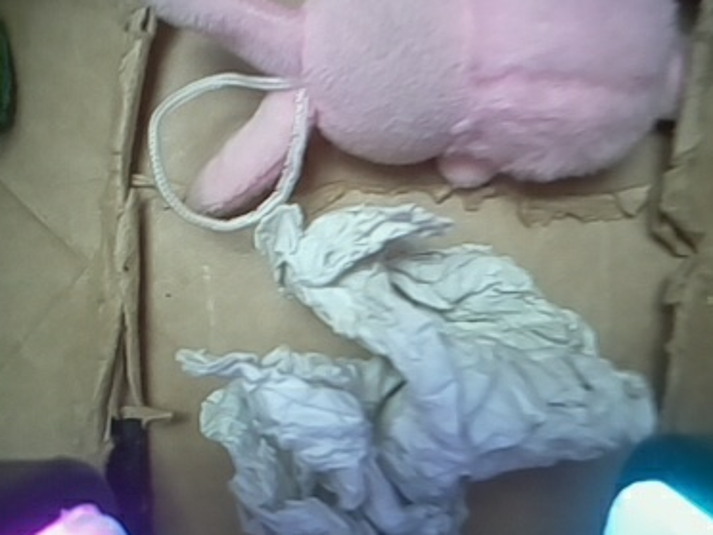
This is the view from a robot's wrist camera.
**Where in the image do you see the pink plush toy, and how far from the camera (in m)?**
<493, 58>, 0.096 meters

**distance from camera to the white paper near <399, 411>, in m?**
0.091 meters from the camera.

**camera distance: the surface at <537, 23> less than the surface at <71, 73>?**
yes

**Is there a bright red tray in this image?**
no

